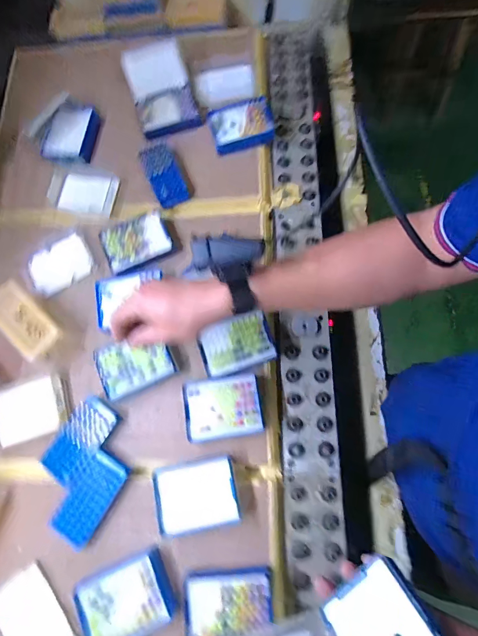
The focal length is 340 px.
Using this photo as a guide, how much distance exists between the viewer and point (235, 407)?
18.49 inches

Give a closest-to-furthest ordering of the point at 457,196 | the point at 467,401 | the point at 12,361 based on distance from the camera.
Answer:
1. the point at 457,196
2. the point at 467,401
3. the point at 12,361

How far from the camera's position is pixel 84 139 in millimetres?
614

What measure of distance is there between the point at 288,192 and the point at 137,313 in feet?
1.178

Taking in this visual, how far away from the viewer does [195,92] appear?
26.02 inches

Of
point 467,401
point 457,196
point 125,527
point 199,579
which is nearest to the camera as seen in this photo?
point 457,196

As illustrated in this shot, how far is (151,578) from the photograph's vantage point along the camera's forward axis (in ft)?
1.401

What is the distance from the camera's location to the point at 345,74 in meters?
0.732

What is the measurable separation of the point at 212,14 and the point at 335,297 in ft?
2.371

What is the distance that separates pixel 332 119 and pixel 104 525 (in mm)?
848

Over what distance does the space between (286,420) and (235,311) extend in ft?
0.710

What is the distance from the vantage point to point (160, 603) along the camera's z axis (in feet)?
1.356

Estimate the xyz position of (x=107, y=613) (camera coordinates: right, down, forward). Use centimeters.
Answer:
(-16.2, 36.4, 42.2)

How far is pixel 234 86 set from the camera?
65.4 cm

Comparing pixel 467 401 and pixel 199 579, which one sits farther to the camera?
pixel 199 579

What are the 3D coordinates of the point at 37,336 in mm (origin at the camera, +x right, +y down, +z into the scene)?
(-290, 26, 495)

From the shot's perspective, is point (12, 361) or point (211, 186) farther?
point (211, 186)

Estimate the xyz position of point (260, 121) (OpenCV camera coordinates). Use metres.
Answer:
(0.038, -0.341, 0.594)

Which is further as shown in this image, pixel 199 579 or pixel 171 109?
pixel 171 109

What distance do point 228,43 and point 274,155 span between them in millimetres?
307

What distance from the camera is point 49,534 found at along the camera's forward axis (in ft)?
1.535

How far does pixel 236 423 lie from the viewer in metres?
0.461

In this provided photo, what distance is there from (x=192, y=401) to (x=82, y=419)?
0.499 feet
